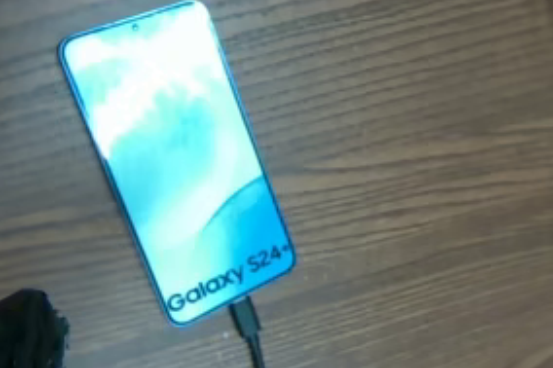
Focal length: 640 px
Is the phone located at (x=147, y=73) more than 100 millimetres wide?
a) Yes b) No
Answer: b
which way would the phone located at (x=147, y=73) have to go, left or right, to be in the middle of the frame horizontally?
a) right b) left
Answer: a
